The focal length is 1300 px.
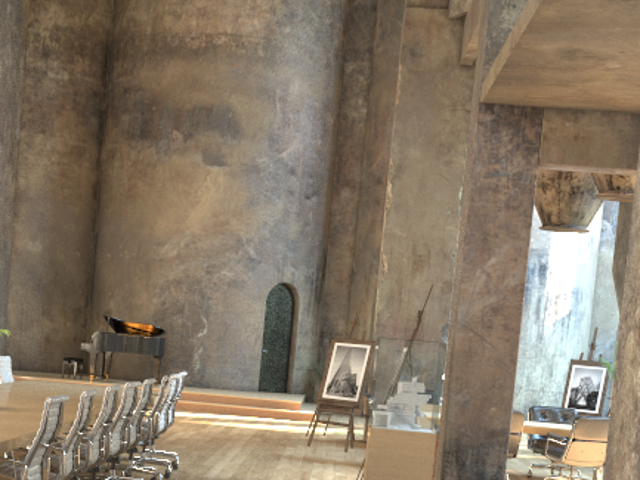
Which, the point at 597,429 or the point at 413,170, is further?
the point at 413,170

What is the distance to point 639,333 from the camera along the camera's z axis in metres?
5.76

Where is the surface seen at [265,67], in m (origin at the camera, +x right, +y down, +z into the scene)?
(-1.13, -3.41, 26.76)

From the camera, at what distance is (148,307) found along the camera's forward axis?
26407 mm

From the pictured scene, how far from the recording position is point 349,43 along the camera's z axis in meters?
28.6

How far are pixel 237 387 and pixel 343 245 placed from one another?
408 centimetres

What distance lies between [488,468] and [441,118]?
8307 millimetres

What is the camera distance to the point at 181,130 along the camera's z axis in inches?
1046

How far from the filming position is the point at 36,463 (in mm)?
7245

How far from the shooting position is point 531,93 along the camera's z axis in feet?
40.3

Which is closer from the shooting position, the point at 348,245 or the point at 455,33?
the point at 455,33

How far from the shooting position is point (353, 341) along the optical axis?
18.2 metres

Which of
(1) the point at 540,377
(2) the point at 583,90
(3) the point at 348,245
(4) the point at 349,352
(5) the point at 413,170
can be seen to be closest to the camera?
(2) the point at 583,90

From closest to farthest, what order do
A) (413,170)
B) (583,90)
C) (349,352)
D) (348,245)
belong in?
(583,90), (349,352), (413,170), (348,245)

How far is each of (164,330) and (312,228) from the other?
3.81 meters

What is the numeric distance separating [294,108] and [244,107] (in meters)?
1.10

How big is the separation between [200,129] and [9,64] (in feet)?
12.9

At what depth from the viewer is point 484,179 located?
12848mm

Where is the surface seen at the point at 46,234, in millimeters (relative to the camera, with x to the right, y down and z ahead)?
(-5700, -142, 27014)

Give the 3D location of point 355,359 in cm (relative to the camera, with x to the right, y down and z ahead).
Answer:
(49, 166, 1804)

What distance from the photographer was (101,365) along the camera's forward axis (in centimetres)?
2498

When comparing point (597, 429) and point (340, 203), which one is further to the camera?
point (340, 203)

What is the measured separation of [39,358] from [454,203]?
35.9 feet
